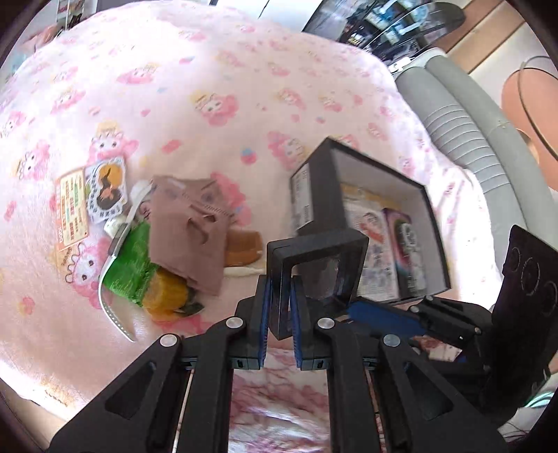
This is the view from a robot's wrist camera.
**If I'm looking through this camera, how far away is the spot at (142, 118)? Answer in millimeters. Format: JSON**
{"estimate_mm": 263}

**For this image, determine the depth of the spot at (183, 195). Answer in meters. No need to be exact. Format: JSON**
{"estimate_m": 0.24}

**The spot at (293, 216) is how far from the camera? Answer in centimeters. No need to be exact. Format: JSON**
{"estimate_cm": 33}

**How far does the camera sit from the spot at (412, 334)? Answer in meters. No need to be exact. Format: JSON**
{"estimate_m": 0.11}

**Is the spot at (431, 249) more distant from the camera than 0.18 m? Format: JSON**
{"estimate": true}

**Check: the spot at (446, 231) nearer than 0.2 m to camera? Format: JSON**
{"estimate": false}

